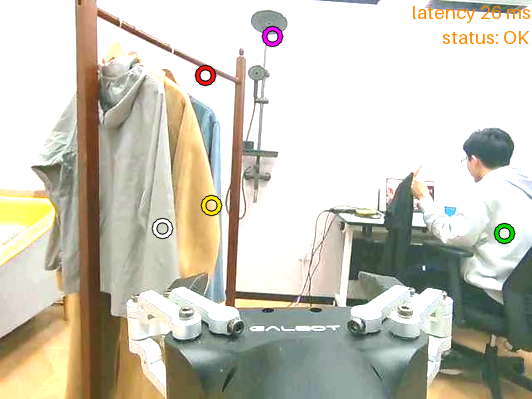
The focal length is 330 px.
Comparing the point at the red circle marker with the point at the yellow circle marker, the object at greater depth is the point at the red circle marker.
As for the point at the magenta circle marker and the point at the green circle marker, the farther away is the point at the magenta circle marker.
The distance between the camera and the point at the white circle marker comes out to 2.6ft.
